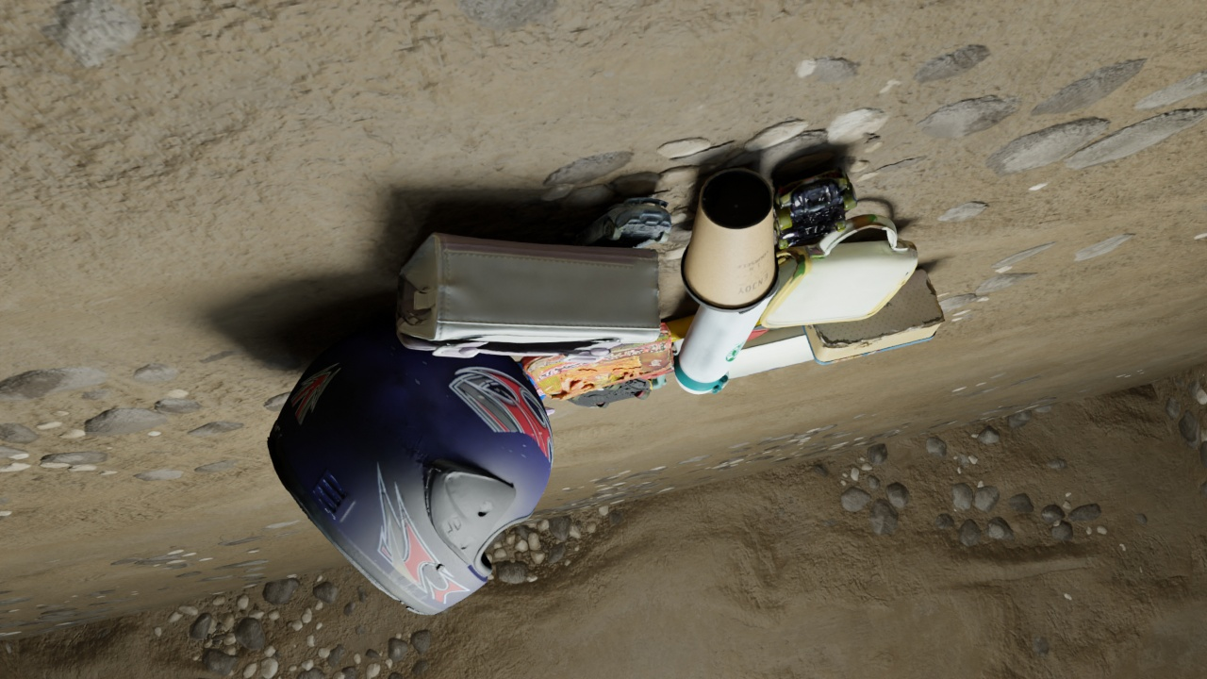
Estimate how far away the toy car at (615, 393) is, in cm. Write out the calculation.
Edge pixels: (570, 402), (651, 384)
Real size across the line of sight ≈ 12.1 cm
Apparent size = √((651 − 570)² + (402 − 384)²) = 83 px
Focal length ≈ 870 px
Depth = focal length × real size / apparent size = 870 × 12.1 / 83 = 126.8 cm
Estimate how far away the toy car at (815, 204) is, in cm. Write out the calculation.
Edge pixels: (776, 222), (855, 197)
Real size across the line of sight ≈ 7.7 cm
Apparent size = √((855 − 776)² + (222 − 197)²) = 83 px
Depth = focal length × real size / apparent size = 870 × 7.7 / 83 = 80.7 cm
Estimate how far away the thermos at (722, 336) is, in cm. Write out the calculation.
Edge pixels: (763, 296), (708, 393)
Real size across the line of sight ≈ 12.7 cm
Apparent size = √((763 − 708)² + (393 − 296)²) = 112 px
Depth = focal length × real size / apparent size = 870 × 12.7 / 112 = 98.7 cm
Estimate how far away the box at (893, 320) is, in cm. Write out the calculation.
Edge pixels: (813, 359), (937, 295)
Real size across the line of sight ≈ 18.1 cm
Apparent size = √((937 − 813)² + (359 − 295)²) = 140 px
Depth = focal length × real size / apparent size = 870 × 18.1 / 140 = 112.5 cm
